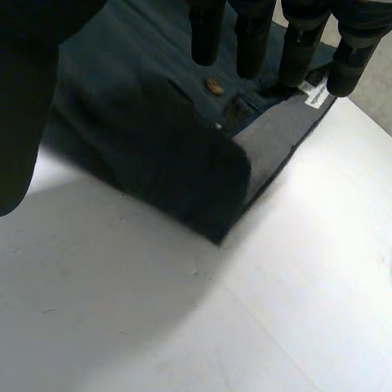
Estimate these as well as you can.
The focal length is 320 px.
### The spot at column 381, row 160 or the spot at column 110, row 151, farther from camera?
It's the spot at column 381, row 160.

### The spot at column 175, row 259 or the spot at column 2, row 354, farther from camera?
It's the spot at column 175, row 259.

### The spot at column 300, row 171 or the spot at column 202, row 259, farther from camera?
It's the spot at column 300, row 171.

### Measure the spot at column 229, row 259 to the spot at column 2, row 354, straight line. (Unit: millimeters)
It comes to 104 mm.

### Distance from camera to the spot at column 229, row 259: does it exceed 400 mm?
no

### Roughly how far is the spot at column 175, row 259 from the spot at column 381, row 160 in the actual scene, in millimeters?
Roughly 383 mm.

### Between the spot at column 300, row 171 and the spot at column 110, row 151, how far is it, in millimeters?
roughly 169 mm

